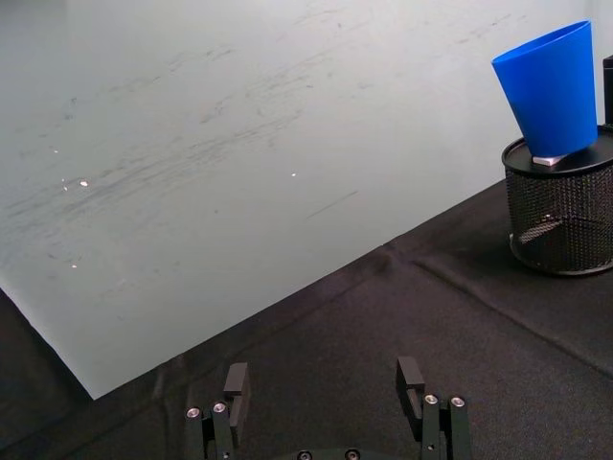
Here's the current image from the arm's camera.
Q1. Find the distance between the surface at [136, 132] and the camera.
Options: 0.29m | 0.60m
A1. 0.60m

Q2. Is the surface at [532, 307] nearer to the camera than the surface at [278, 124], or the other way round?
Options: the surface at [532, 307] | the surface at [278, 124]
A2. the surface at [532, 307]

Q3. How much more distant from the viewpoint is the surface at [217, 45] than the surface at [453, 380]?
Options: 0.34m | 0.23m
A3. 0.34m

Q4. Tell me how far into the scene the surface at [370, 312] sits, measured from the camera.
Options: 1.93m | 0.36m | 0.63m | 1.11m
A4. 0.36m

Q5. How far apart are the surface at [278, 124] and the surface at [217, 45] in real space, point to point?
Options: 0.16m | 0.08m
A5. 0.16m

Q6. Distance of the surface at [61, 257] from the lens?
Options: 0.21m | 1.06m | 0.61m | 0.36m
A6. 0.61m

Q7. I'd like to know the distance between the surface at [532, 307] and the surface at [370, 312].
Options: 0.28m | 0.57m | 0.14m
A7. 0.14m

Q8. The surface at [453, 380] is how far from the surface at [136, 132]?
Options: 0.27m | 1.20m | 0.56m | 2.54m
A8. 0.56m

